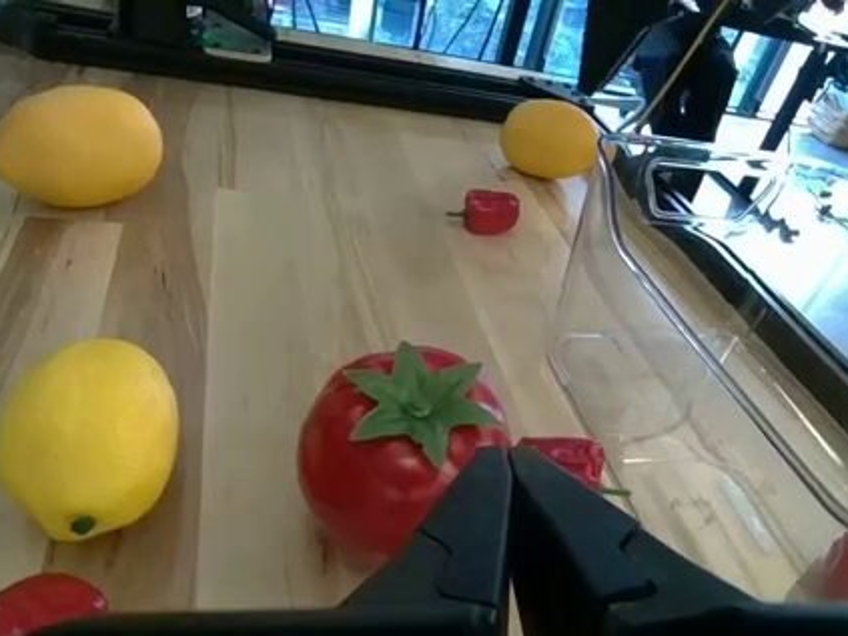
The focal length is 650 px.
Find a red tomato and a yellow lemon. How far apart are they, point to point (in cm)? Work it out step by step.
Red tomato: pixel (373, 482), depth ~ 18.5 cm
Yellow lemon: pixel (89, 422), depth ~ 18.7 cm
Gap in the image plane ~ 8.4 cm
Depth gap = 18.7 - 18.5 = 0.2 cm
Straight-line distance = sqrt(gap in the image plane**2 + depth gap**2) = sqrt(8.4**2 + 0.2**2) = 8.4 cm
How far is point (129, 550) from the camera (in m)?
0.204
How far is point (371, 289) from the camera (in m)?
0.345
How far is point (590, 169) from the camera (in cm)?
54.3
